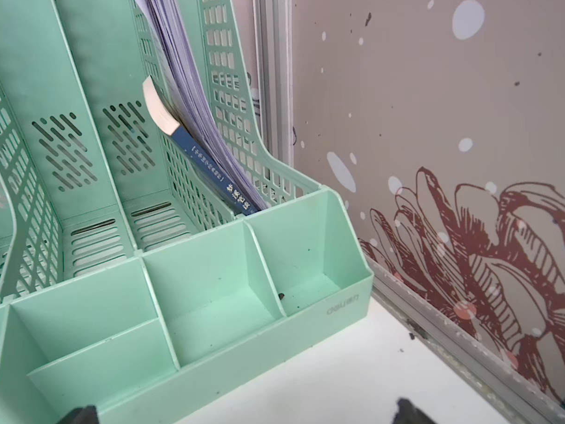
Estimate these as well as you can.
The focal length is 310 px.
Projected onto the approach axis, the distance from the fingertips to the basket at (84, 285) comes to 108 mm.
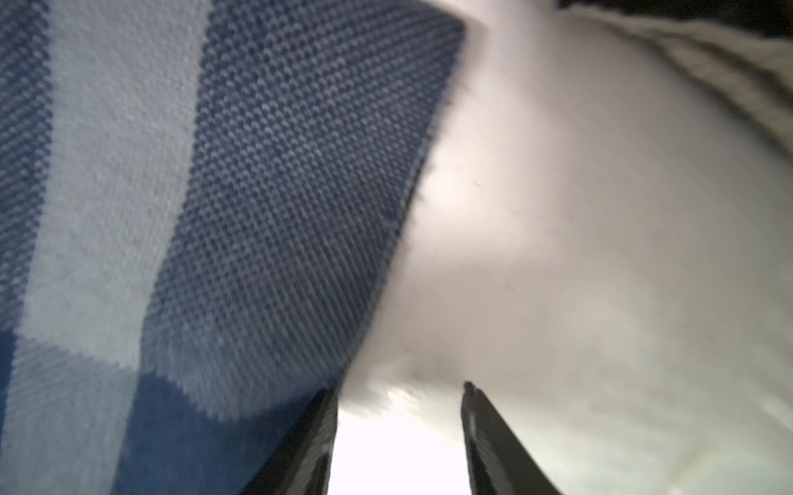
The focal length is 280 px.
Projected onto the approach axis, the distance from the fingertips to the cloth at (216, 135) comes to 12 mm.
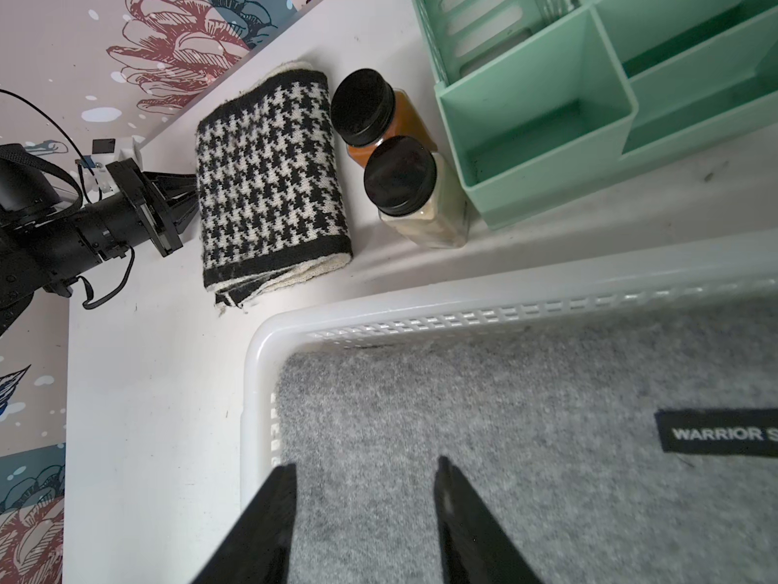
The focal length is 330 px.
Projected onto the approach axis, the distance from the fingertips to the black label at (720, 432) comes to 33 mm.
